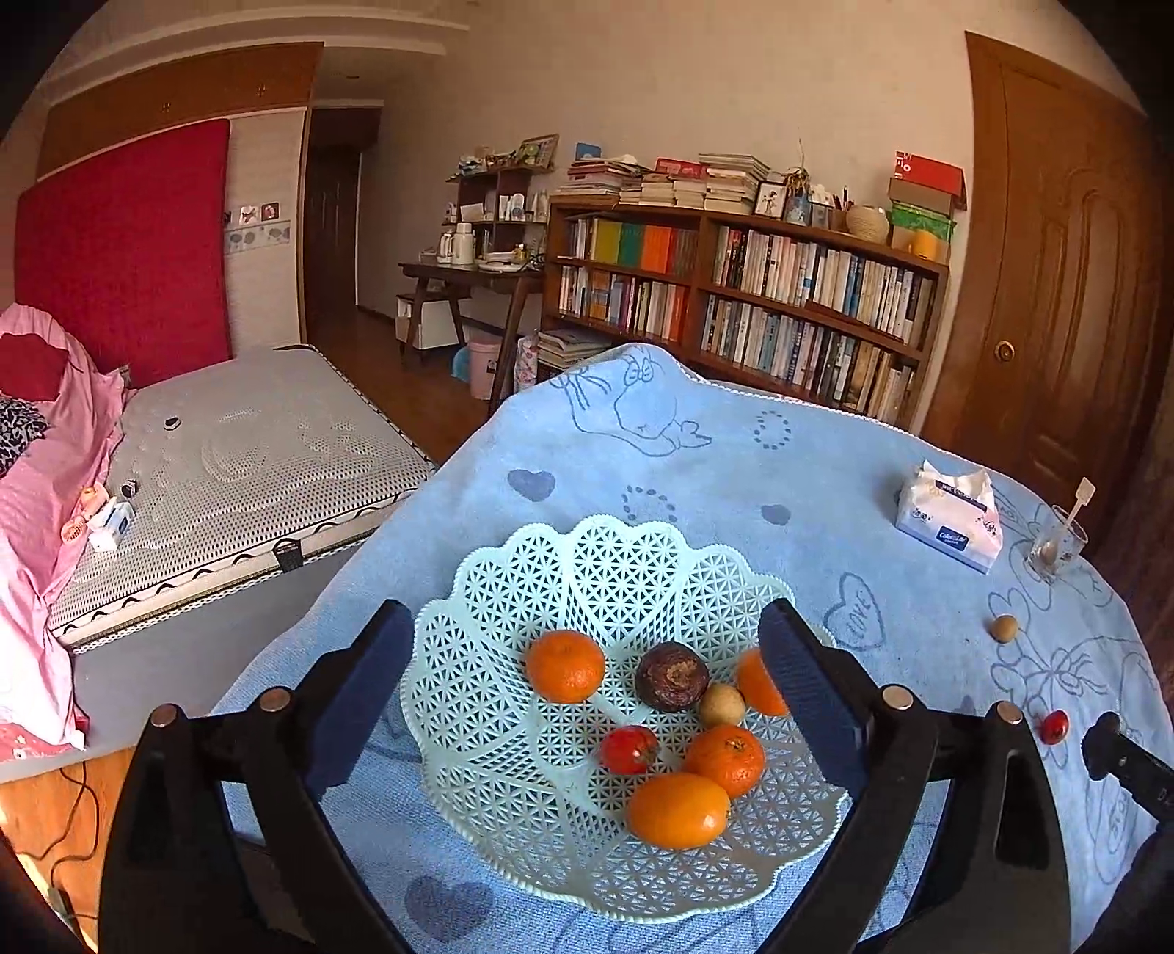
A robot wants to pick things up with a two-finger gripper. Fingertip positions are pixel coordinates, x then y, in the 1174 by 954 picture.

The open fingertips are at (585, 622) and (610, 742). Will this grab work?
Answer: No

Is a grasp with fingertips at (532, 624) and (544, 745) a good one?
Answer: No

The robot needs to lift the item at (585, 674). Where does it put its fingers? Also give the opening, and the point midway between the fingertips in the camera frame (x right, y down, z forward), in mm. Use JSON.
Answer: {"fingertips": [[510, 691], [612, 664]], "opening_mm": 57, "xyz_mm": [-10, 104, 222]}

